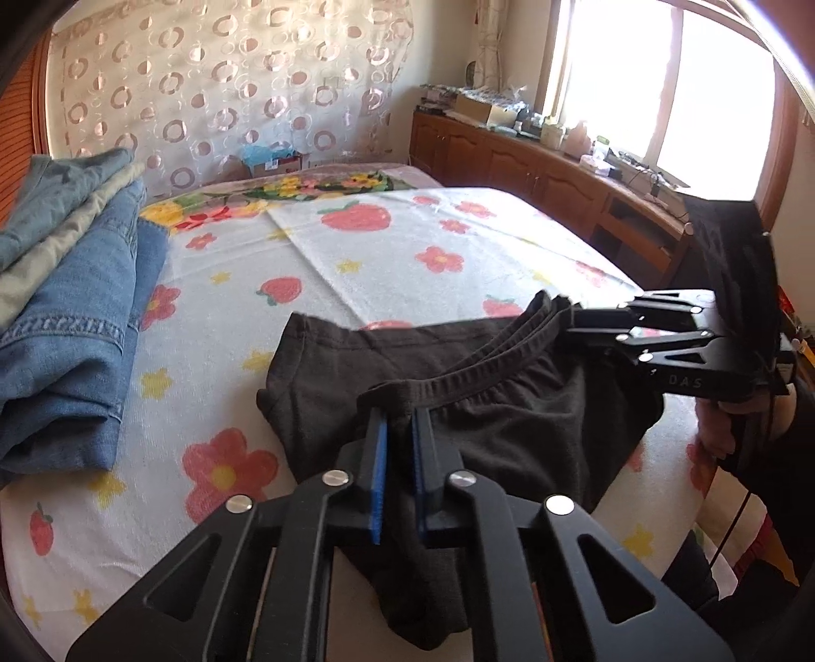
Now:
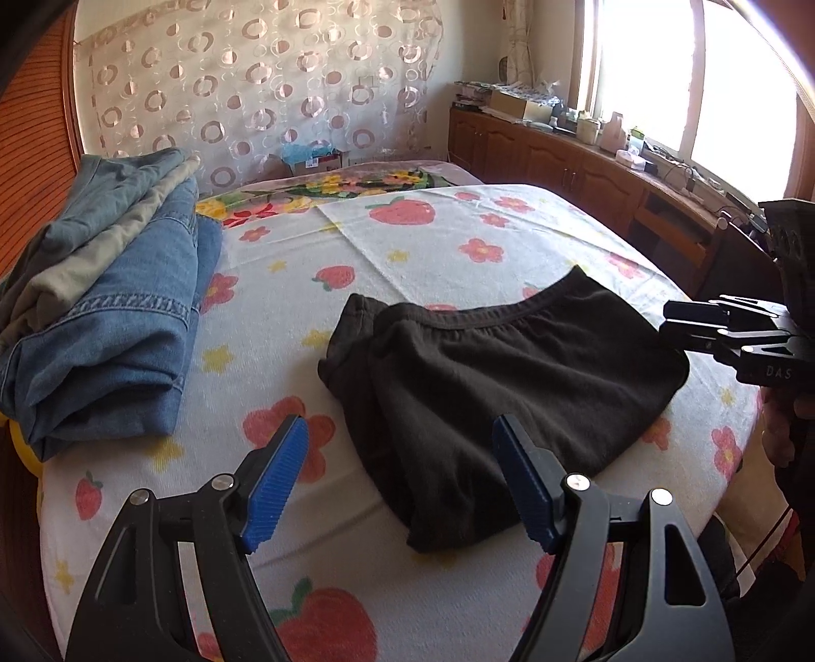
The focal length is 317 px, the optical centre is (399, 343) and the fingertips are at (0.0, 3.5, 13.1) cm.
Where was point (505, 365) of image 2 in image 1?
[463, 394]
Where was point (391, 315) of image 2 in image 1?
[335, 338]
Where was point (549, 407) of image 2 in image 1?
[510, 434]
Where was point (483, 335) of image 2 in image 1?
[438, 357]
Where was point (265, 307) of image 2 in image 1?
[206, 324]
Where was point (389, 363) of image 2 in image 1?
[333, 392]
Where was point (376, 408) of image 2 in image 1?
[319, 447]
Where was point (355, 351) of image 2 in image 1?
[297, 378]
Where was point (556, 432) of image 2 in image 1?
[518, 460]
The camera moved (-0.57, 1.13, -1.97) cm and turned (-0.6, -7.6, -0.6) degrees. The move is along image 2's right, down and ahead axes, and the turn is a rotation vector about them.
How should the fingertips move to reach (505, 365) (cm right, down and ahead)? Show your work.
In image 1: (463, 394)
Lens distortion: small
Without the rotation = (463, 394) rotated by (0.6, 7.6, 0.6) degrees = (508, 393)
Parallax in y = 393 − 365 = 28 px
Pixels from centre = 393 − 343 = 50 px
Depth = (focal length × move down − pixels from centre × move ahead) ÷ parallax = (317 × 1.13 − 50 × (-1.97)) ÷ 28 = (358.21 − (-98.5)) ÷ 28 = 456.71 ÷ 28 = 16.3 cm
Right of the camera ≈ 5.7 cm
Down from the camera ≈ 1.2 cm
From the fingertips = (right, down, depth) − fingertips = (5.7, 1.2, 16.3) − (0.0, 3.5, 13.1) = (5.7, -2.3, 3.2) cm
If I closed now, would that point be between the fingertips? no
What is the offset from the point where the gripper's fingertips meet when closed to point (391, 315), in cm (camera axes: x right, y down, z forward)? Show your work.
In image 1: (335, 338)
Lens distortion: small
Without the rotation = (335, 338) rotated by (0.6, 7.6, 0.6) degrees = (378, 334)
Parallax in y = 334 − 315 = 19 px
Pixels from centre = 334 − 343 = -9 px
Depth = (focal length × move down − pixels from centre × move ahead) ÷ parallax = (317 × 1.13 − (-9) × (-1.97)) ÷ 19 = (358.21 − 17.73) ÷ 19 = 340.48 ÷ 19 = 17.9 cm
Right of the camera = (x − centre x) × depth ÷ focal length = (391 − 399) × 17.9 ÷ 317 = -0.5 cm
Down from the camera = (y − centre y) × depth ÷ focal length = (315 − 343) × 17.9 ÷ 317 = -1.6 cm
From the fingertips = (right, down, depth) − fingertips = (-0.5, -1.6, 17.9) − (0.0, 3.5, 13.1) = (-0.5, -5.1, 4.8) cm
If I closed now, would that point be between the fingertips? no
